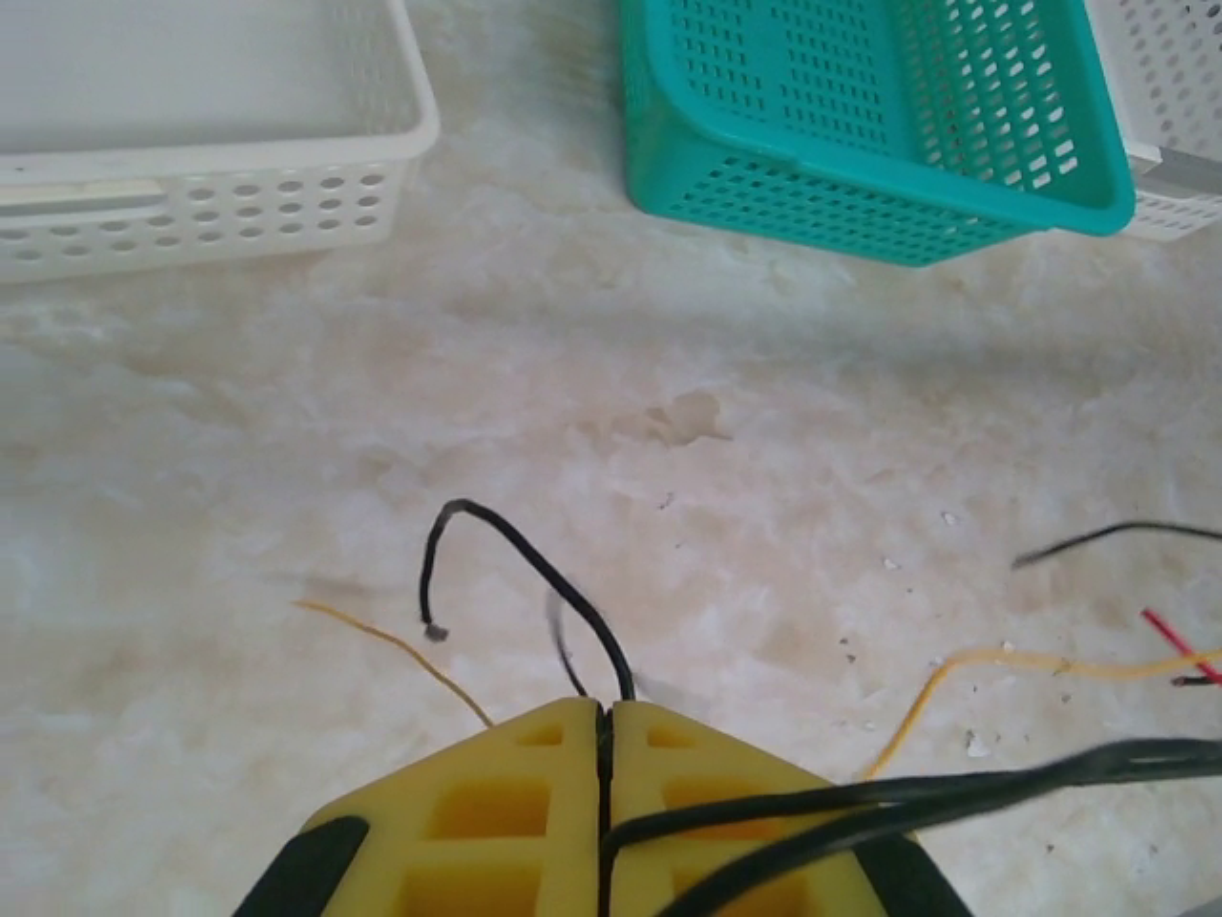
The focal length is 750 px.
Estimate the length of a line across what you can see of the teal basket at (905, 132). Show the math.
Physical span: about 24.8 cm
Edges: (627, 132), (1117, 132)
Span in pixels = 1117 - 627 = 490 px
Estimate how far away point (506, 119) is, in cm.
37.8
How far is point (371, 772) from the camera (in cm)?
27.3
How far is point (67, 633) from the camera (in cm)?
25.4
